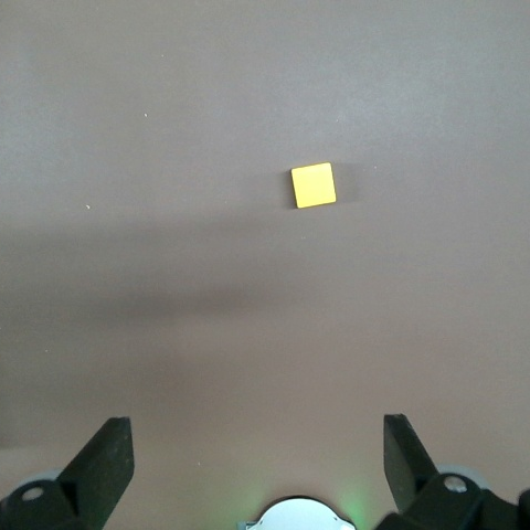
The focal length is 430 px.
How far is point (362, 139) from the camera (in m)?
0.565
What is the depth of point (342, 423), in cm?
67.6
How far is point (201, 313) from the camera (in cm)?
63.2
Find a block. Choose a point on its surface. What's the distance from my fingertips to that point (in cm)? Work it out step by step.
Where the fingertips would meet: pixel (258, 422), depth ≈ 16.4 cm
Block: pixel (314, 188), depth ≈ 55.4 cm
Ahead = object depth − fingertip depth = 55.4 − 16.4 = 39.0 cm
Right of the fingertips ≈ 4.6 cm
Down from the fingertips ≈ -16.1 cm
Straight-line distance = √(ahead² + right² + down²) = √(39.0² + 4.6² + (-16.1)²) = 42.4 cm
